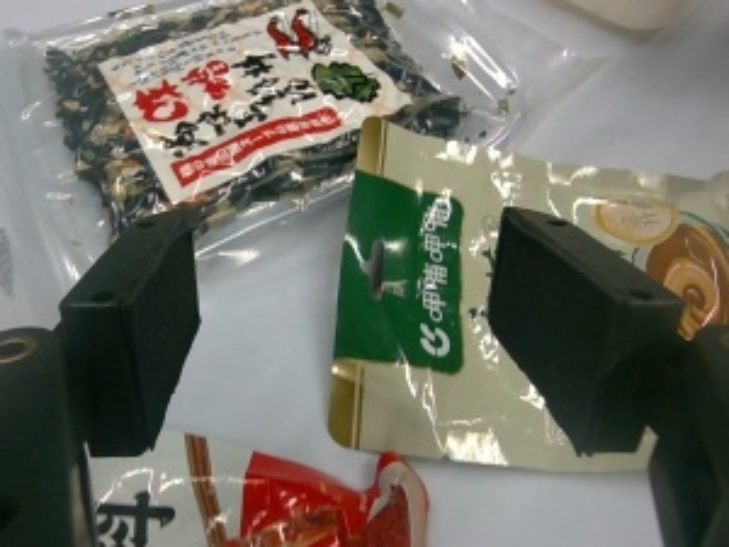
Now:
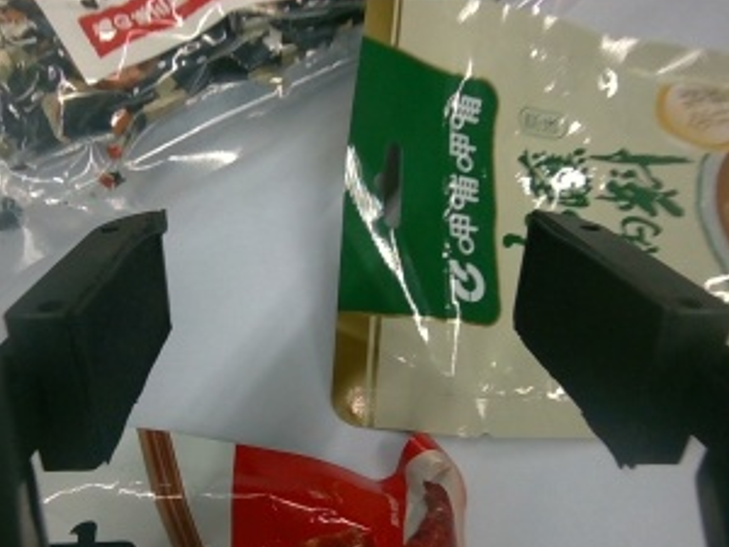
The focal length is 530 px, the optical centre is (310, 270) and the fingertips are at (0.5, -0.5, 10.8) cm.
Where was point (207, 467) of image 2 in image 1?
[231, 463]
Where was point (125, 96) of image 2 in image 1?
[195, 211]
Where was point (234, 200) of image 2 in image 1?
[265, 283]
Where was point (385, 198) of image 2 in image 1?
[372, 278]
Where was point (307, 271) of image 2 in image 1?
[313, 334]
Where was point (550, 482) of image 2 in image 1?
[503, 504]
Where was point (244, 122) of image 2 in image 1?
[276, 228]
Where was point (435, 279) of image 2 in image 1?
[409, 337]
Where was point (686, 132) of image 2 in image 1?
[619, 232]
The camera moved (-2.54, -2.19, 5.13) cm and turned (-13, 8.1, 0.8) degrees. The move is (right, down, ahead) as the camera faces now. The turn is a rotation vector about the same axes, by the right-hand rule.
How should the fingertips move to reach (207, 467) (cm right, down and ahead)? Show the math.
Match in image 1: (231, 463)
Lens distortion: small
Corrected for the turn = (231, 463) rotated by (13, -8.1, -0.8) degrees = (160, 340)
Shift in y = 340 − 467 = -127 px
Pixels from centre = 340 − 270 = 70 px
Depth = (focal length × move down − pixels from centre × move ahead) / shift = (530 × (-2.19) − 70 × 5.13) / (-127) = (-1160.7 − 359.1) / (-127) = -1519.8 / (-127) = 12.0 cm
Right of the camera = (x − centre x) × depth / focal length = (207 − 310) × 12.0 / 530 = -2.3 cm
Down from the camera = (y − centre y) × depth / focal length = (467 − 270) × 12.0 / 530 = 4.5 cm
Offset = (right, down, depth) − fingertips = (-2.3, 4.5, 12.0) − (0.5, -0.5, 10.8) = (-2.8, 5.0, 1.2) cm
Is that point where the fingertips would close? no
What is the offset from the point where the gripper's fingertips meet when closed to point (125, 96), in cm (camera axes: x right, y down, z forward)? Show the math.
Match in image 1: (195, 211)
Lens distortion: small
Corrected for the turn = (195, 211) rotated by (13, -8.1, -0.8) degrees = (103, 80)
Shift in x = 103 − 125 = -22 px
Pixels from centre = 103 − 310 = -207 px
Depth = (focal length × move right − pixels from centre × move ahead) / shift = (530 × (-2.54) − (-207) × 5.13) / (-22) = (-1346.2 − (-1061.91)) / (-22) = -284.29 / (-22) = 12.9 cm
Right of the camera = (x − centre x) × depth / focal length = (125 − 310) × 12.9 / 530 = -4.5 cm
Down from the camera = (y − centre y) × depth / focal length = (96 − 270) × 12.9 / 530 = -4.2 cm
Offset = (right, down, depth) − fingertips = (-4.5, -4.2, 12.9) − (0.5, -0.5, 10.8) = (-5.0, -3.7, 2.1) cm
Is that point where the fingertips would close? no
